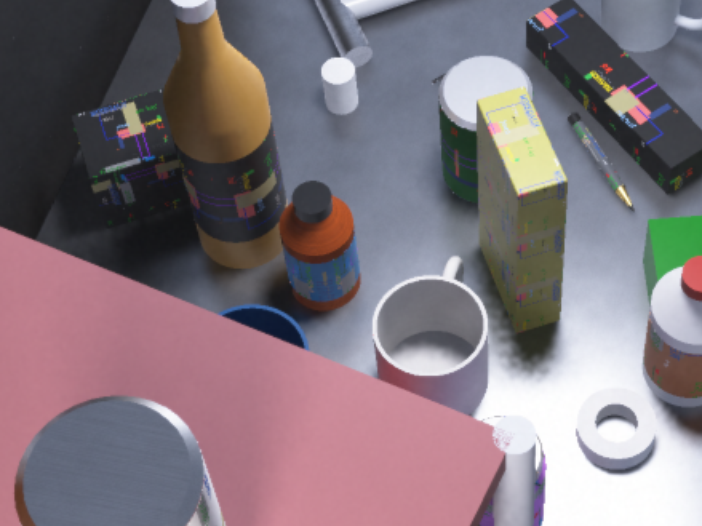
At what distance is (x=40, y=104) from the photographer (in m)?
1.506

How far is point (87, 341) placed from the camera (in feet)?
2.569

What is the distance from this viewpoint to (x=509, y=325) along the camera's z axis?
140.0 cm

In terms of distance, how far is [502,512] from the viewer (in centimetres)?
79.4

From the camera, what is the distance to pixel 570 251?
4.698ft

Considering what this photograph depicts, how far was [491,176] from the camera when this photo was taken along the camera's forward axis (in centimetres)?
130.4

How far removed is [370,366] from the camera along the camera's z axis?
1.390 m
